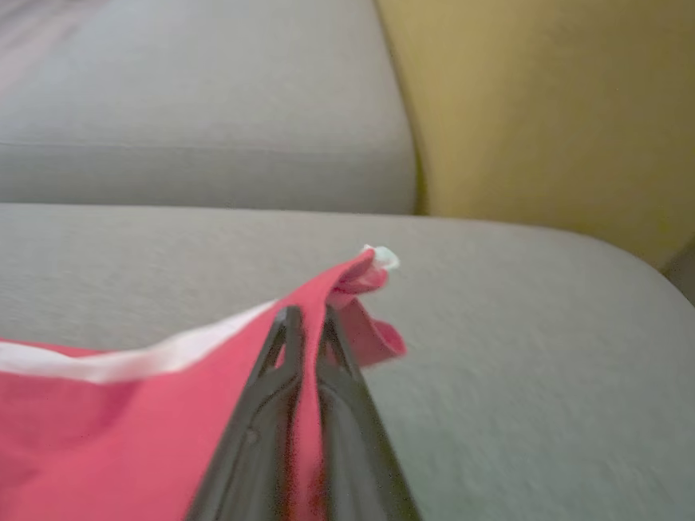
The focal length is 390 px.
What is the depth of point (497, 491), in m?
0.179
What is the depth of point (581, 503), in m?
0.176
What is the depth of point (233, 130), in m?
0.441
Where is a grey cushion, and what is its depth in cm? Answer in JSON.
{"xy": [213, 100], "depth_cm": 46.2}
